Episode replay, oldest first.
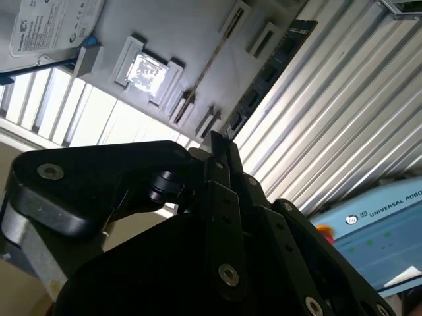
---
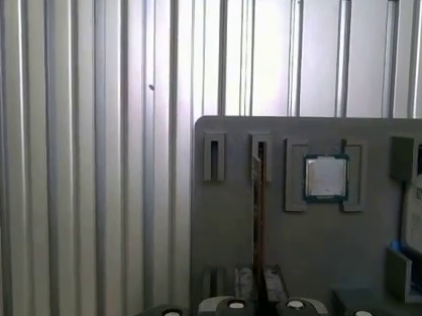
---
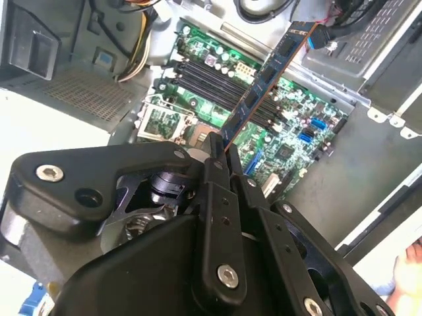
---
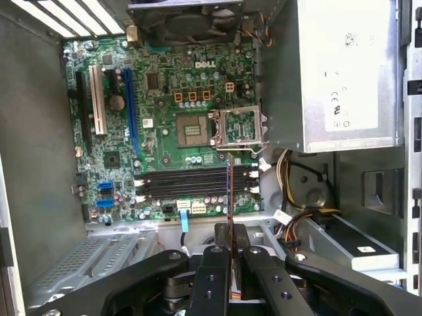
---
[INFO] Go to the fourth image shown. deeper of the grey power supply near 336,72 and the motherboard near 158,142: the motherboard
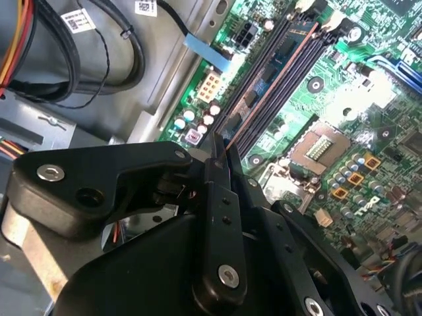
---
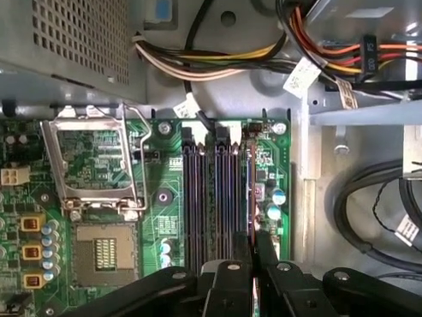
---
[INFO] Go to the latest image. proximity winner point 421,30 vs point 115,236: point 421,30
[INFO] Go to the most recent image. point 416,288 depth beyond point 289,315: 13.7 cm
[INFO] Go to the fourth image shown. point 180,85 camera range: 34.1 cm
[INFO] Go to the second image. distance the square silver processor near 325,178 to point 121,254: 18.0 cm
